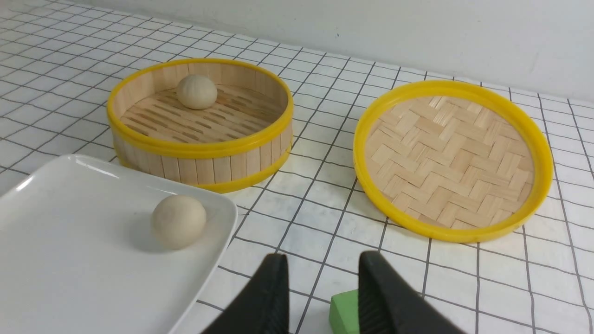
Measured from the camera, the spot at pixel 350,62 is 77 cm away.
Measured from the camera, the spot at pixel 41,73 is 68 cm away.
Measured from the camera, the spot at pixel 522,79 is 70 cm away.
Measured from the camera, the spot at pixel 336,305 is 33 cm away.
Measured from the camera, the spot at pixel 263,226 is 44 cm away.
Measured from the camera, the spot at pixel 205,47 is 79 cm away.
